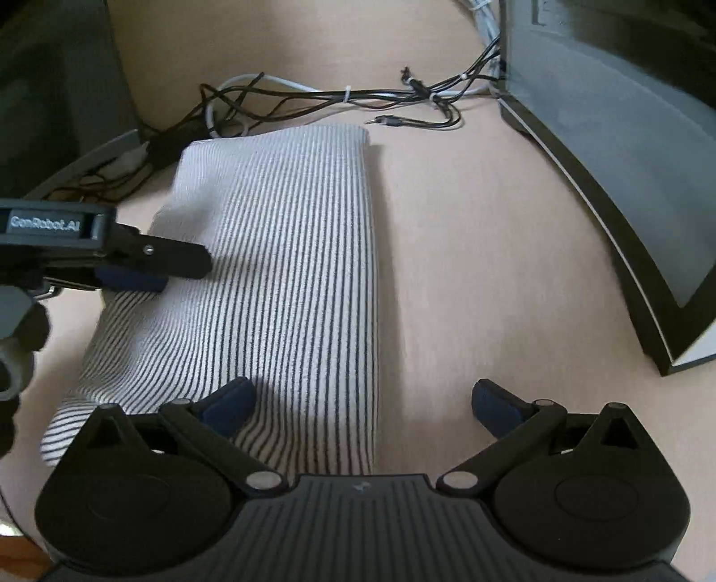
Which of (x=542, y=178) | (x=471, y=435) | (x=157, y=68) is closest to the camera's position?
(x=471, y=435)

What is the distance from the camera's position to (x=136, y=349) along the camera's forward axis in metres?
0.140

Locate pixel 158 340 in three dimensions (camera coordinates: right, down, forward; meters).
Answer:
(-0.103, 0.016, 0.147)

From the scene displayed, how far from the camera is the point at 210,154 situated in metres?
0.236

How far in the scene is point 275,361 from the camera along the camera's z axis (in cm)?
13.9

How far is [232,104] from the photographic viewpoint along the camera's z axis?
32.0 centimetres

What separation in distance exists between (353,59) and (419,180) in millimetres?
228

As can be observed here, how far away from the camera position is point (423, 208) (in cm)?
23.2

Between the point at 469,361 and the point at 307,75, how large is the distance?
0.398m

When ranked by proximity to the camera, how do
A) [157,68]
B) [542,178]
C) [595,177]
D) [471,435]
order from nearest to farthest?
[471,435] → [595,177] → [542,178] → [157,68]

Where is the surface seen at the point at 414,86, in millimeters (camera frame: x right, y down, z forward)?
(62, -265, 338)

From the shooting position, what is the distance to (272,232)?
7.32 inches

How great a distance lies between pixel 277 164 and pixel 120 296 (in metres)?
0.141

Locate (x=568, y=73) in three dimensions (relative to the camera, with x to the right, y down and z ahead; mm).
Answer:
(156, -177, 172)

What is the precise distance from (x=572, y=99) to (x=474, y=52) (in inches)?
8.16

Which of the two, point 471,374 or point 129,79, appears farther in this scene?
point 129,79

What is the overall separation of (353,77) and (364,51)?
3.8 cm

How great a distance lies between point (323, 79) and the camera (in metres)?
0.359

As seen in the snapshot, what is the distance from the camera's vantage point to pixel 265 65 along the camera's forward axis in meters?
0.337

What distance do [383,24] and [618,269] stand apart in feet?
1.202

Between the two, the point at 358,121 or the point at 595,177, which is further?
the point at 358,121

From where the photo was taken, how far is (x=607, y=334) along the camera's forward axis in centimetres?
14.6

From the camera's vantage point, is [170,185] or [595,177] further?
[170,185]
